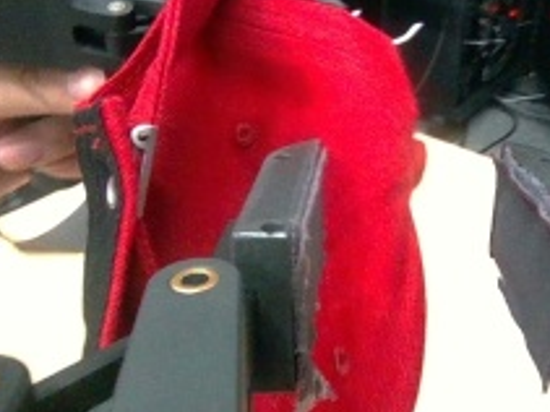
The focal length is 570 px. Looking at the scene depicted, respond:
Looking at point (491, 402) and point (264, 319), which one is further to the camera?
point (491, 402)

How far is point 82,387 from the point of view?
0.220 feet

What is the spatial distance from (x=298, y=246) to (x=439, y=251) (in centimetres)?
47.9

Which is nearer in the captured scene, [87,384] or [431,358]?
[87,384]

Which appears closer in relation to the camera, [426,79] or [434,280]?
[434,280]

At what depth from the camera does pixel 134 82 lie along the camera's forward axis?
14.8 centimetres

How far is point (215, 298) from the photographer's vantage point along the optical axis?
0.065 m

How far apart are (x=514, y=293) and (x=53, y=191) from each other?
642 mm

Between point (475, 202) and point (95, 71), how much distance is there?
491 mm

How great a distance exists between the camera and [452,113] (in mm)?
1826

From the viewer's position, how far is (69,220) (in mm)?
563

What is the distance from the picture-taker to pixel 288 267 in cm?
7.2

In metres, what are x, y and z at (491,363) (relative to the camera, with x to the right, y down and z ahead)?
(0.163, 0.119, 0.418)

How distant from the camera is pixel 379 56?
162mm

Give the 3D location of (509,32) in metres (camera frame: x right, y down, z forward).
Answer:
(0.856, -0.633, 1.938)

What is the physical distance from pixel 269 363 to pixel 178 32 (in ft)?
0.293

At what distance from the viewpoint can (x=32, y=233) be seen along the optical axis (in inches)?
23.56
